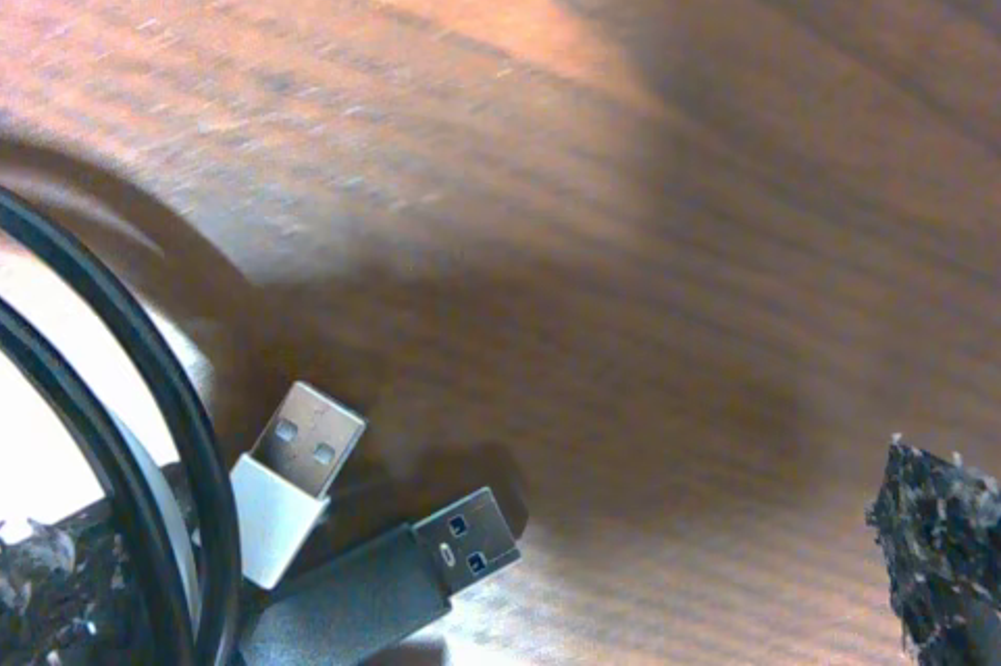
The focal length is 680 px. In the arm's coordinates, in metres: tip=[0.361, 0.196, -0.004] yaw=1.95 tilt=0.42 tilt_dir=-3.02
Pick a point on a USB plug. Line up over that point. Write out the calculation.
USB plug: at (284, 475)
Where the gripper would land: (520, 525)
Gap right in the image ~ -0.033 m
Gap up in the image ~ 0.009 m
Image right, in the arm's axes = (cos(yaw), sin(yaw)) = (cos(1.95), sin(1.95)) = (-0.370, 0.929)
Image up, in the arm's axes = (-sin(yaw), cos(yaw)) = (-0.929, -0.370)
Move = gap right * image right + gap up * image up = -0.033 * (-0.370, 0.929) + 0.009 * (-0.929, -0.370) = (0.004, -0.034) m
New position = tip + move = (0.361, 0.196) + (0.004, -0.034) = (0.365, 0.162) m
Length of the move = sqrt(0.004**2 + (-0.034)**2) = 0.034 m
Lined up already (within 0.02 m)? 0.034 >= 0.02, so no
